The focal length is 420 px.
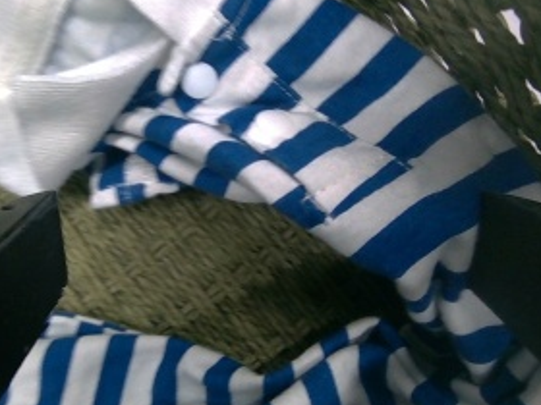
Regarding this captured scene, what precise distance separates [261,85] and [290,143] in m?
0.019

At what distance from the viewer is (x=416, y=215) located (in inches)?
3.43

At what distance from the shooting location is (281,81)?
0.343 feet

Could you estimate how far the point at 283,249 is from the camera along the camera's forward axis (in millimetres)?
146

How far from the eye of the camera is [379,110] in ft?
0.339

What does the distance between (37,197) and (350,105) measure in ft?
0.247

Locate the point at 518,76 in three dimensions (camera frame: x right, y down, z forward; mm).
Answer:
(49, -25, 90)

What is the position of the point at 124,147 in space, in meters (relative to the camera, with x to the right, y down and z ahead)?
(-0.041, -0.015, 0.112)

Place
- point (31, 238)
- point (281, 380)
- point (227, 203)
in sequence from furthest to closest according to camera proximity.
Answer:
point (227, 203)
point (281, 380)
point (31, 238)

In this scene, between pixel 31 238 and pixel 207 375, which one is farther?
pixel 207 375

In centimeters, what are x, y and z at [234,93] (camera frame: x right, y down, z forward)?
(-0.9, -2.7, 10.3)

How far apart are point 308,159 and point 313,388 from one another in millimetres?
62

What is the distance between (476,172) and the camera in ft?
0.304

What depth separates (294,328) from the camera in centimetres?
14.8

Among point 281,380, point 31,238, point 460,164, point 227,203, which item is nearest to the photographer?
point 31,238

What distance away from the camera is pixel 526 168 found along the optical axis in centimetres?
9.4

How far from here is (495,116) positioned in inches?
4.05

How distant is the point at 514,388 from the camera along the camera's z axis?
91 millimetres

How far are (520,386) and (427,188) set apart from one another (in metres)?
0.044

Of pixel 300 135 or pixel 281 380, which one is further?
pixel 281 380

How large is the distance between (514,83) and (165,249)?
0.108 meters

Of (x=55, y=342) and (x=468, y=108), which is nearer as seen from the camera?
(x=468, y=108)

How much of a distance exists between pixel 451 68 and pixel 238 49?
0.168ft
